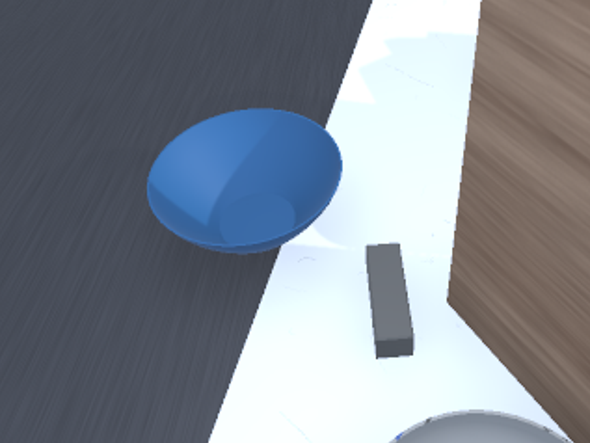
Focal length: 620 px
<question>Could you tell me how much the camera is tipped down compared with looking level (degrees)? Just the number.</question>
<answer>49</answer>
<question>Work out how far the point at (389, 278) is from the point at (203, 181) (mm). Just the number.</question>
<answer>117</answer>
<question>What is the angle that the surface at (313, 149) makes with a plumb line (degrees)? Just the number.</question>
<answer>32</answer>
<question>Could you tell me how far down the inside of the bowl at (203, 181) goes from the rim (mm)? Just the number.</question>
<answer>38</answer>
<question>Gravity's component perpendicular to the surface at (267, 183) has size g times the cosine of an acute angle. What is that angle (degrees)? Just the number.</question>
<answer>48</answer>
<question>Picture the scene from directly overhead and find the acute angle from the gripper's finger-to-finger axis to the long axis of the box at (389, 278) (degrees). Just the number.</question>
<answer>86</answer>
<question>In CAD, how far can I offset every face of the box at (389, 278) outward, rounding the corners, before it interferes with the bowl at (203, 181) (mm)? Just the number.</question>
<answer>26</answer>
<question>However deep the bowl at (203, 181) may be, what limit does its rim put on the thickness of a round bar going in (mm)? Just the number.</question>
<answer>93</answer>
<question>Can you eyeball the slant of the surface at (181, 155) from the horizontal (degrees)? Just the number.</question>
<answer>62</answer>
